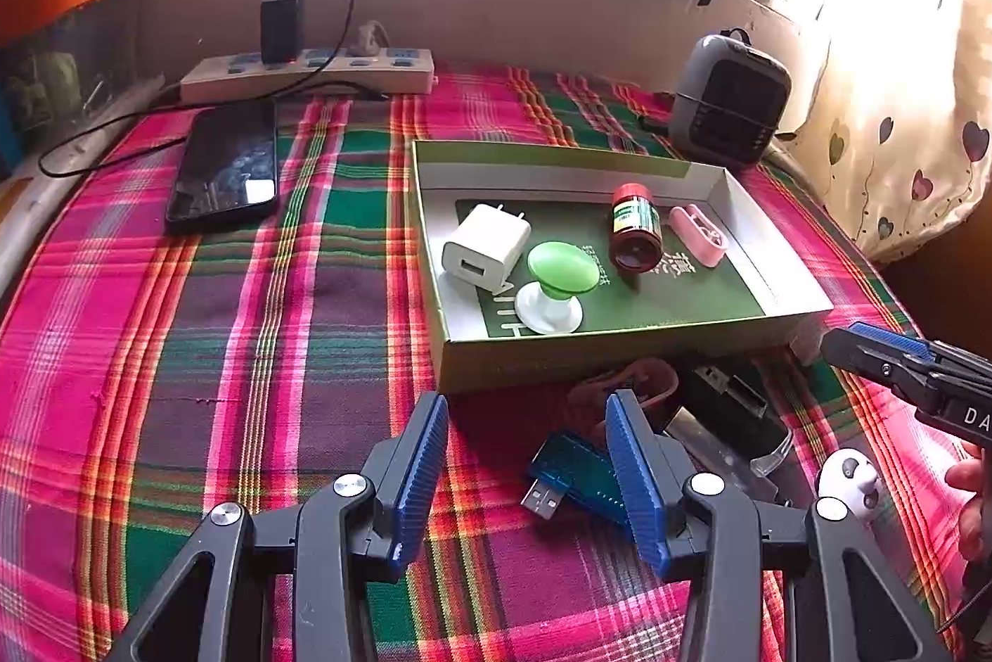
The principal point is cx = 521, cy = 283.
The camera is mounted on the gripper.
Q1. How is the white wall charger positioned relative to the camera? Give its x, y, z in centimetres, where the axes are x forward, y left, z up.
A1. 20.8, 1.9, 2.3

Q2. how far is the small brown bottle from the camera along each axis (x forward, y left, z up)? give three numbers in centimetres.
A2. 23.1, -6.0, 3.4

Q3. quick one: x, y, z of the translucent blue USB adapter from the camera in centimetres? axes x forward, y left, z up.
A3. 14.6, -1.6, -6.8

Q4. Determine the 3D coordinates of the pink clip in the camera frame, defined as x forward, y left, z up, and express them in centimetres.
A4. 27.1, -11.8, 3.7

